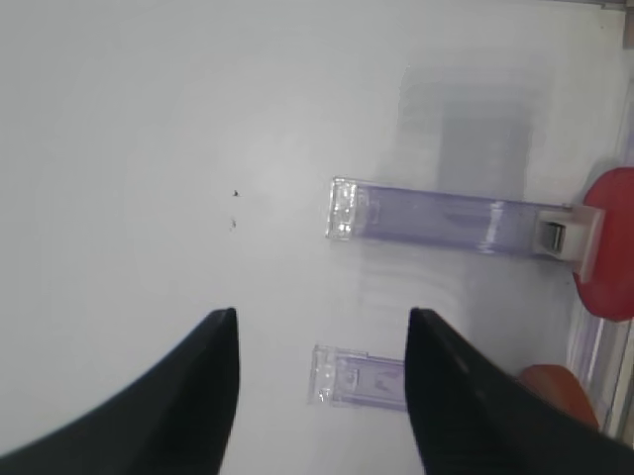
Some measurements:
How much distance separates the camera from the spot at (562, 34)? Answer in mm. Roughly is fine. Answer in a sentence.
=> From the look of it, the spot at (562, 34) is 281 millimetres from the camera.
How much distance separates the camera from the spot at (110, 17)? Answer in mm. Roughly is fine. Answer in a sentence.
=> From the look of it, the spot at (110, 17) is 306 millimetres from the camera.
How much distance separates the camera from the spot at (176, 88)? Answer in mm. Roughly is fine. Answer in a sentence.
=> From the look of it, the spot at (176, 88) is 308 millimetres from the camera.
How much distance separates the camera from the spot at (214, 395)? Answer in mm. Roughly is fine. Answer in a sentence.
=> From the look of it, the spot at (214, 395) is 98 millimetres from the camera.
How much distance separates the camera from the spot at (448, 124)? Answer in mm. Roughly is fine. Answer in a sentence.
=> From the look of it, the spot at (448, 124) is 295 millimetres from the camera.
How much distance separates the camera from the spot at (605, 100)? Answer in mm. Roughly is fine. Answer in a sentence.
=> From the look of it, the spot at (605, 100) is 284 millimetres from the camera.
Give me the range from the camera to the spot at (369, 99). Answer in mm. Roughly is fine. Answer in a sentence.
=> From the look of it, the spot at (369, 99) is 297 millimetres from the camera.
